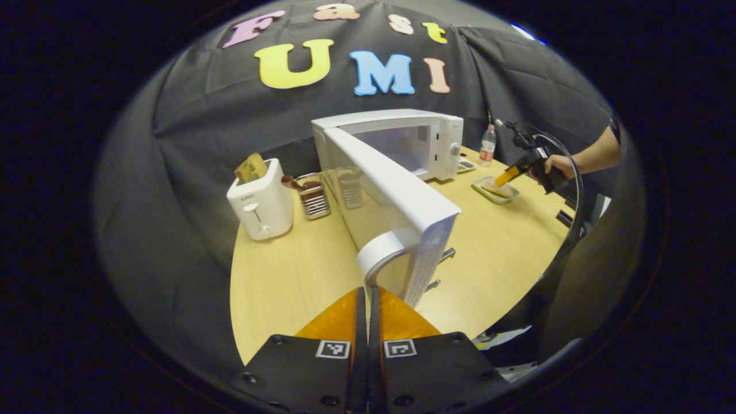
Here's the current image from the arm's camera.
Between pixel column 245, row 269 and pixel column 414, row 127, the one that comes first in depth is pixel column 245, row 269.
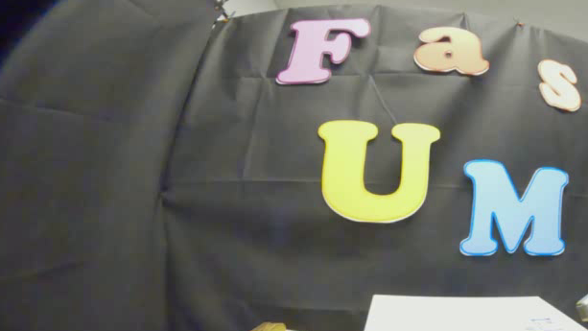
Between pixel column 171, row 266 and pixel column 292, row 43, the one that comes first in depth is pixel column 171, row 266.
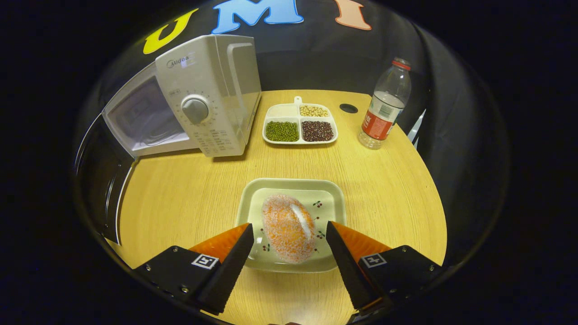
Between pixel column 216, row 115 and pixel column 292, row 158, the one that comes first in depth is pixel column 216, row 115.
